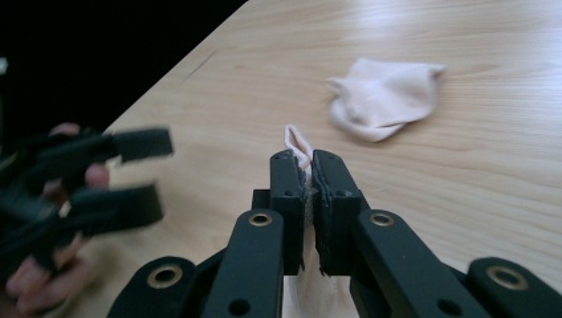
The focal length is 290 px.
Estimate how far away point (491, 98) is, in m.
0.215
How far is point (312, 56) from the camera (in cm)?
35.6
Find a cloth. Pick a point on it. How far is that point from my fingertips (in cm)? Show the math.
Where the fingertips would meet: pixel (303, 175), depth ~ 11.2 cm
Cloth: pixel (385, 90), depth ~ 24.0 cm
Forward = object depth - fingertip depth = 24.0 - 11.2 = 12.8 cm
Right of the fingertips ~ 7.9 cm
Down from the fingertips ~ -6.3 cm
Total distance = sqrt(forward**2 + right**2 + down**2) = sqrt(12.8**2 + 7.9**2 + (-6.3)**2) = 16.3 cm
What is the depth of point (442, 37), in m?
0.285
